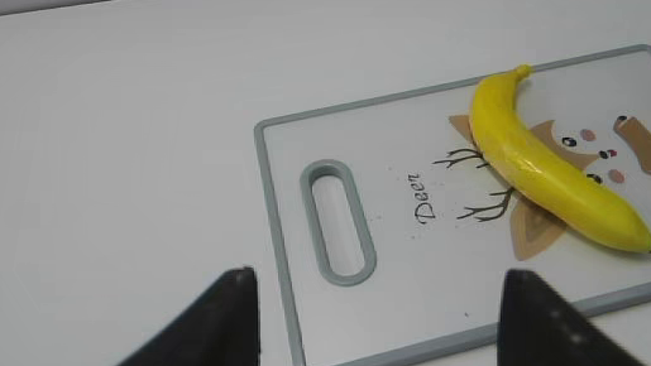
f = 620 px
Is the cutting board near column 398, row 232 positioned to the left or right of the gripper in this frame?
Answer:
right
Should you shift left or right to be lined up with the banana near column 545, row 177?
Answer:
right
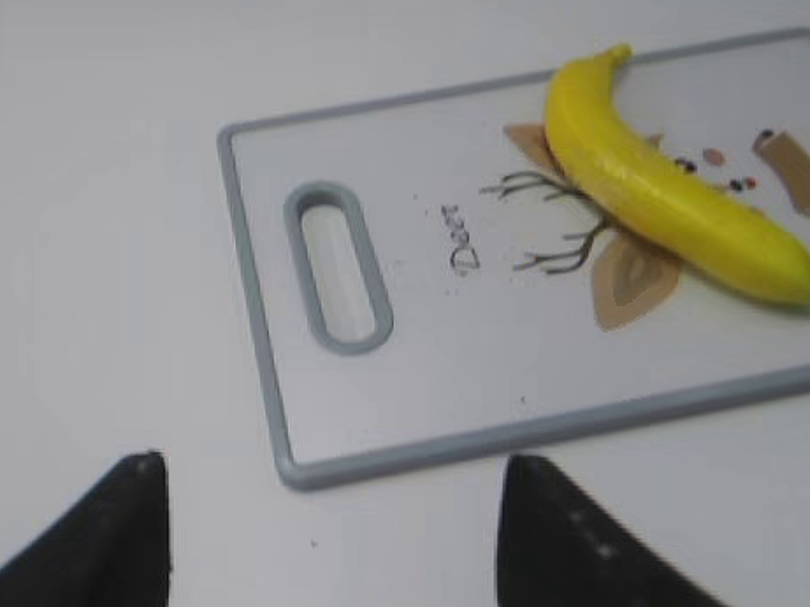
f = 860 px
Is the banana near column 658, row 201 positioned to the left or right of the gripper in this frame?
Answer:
right
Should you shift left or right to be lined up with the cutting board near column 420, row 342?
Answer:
right
